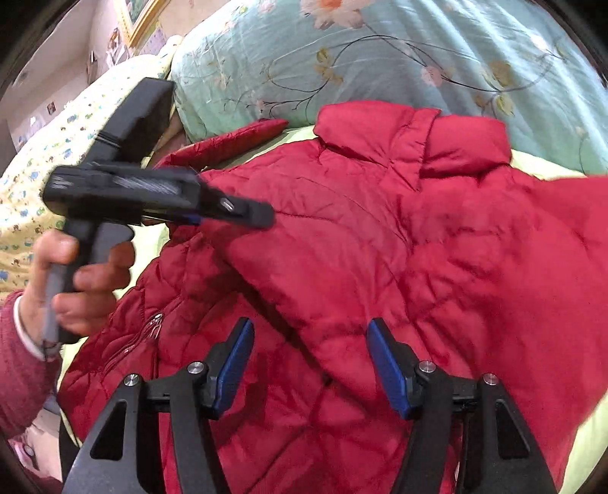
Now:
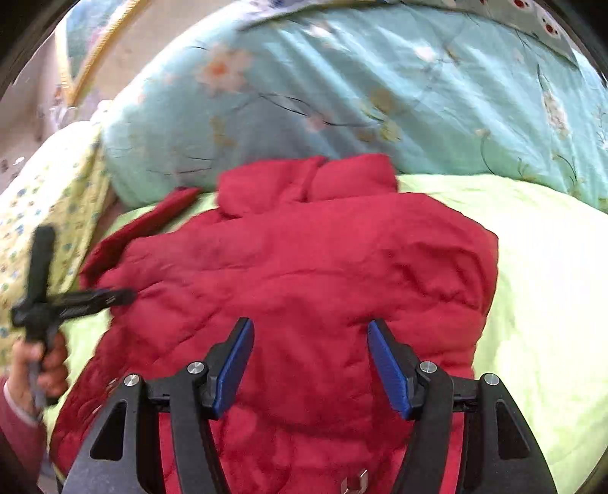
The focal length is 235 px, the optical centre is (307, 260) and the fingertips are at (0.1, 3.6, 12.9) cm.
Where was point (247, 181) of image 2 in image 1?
[358, 115]
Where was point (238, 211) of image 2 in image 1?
[347, 143]
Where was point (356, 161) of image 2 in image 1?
[479, 121]
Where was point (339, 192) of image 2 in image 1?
[462, 146]
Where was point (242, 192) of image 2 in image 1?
[352, 126]
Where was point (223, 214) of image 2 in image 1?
[326, 145]
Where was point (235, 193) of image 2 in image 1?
[343, 126]
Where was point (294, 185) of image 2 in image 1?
[413, 129]
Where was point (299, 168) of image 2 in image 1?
[417, 114]
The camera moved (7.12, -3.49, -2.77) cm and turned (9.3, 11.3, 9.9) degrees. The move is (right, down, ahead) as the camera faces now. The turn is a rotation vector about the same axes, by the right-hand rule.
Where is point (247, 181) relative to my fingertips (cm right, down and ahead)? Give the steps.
Match in image 1: (358, 115)
Lens distortion: too large to triangulate
Depth ≈ 32.6 cm
Right of the camera ≈ -9.0 cm
Down from the camera ≈ -11.7 cm
From the fingertips = (right, down, depth) - fingertips = (-9.0, -11.7, 32.6) - (0.1, 3.6, 12.9) = (-9.1, -15.3, 19.7) cm
Between the fingers? no
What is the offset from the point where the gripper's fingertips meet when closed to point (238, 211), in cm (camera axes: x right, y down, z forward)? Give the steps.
Match in image 1: (347, 143)
Lens distortion: too large to triangulate
Depth ≈ 31.4 cm
Right of the camera ≈ -9.7 cm
Down from the camera ≈ -6.8 cm
From the fingertips = (right, down, depth) - fingertips = (-9.7, -6.8, 31.4) - (0.1, 3.6, 12.9) = (-9.8, -10.4, 18.5) cm
Between the fingers? no
